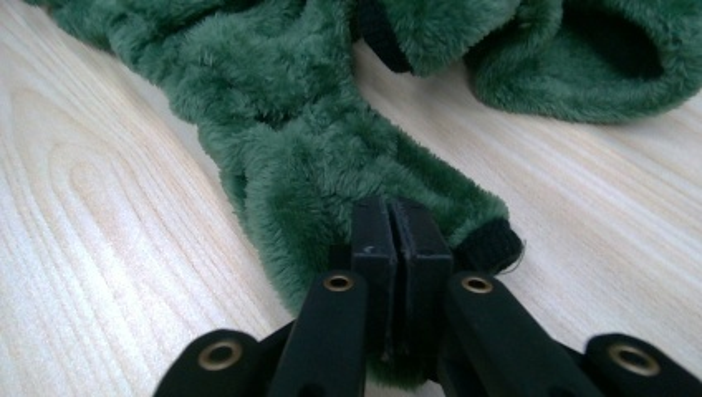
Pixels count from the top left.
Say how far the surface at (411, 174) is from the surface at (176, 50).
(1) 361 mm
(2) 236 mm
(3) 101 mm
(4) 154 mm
(3) 101 mm
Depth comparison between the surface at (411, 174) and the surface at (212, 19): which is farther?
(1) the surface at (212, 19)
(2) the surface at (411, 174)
(1) the surface at (212, 19)
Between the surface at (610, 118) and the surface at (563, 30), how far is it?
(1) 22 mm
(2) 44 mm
(2) 44 mm
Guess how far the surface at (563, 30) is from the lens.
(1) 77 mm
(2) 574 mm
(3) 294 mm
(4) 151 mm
(4) 151 mm
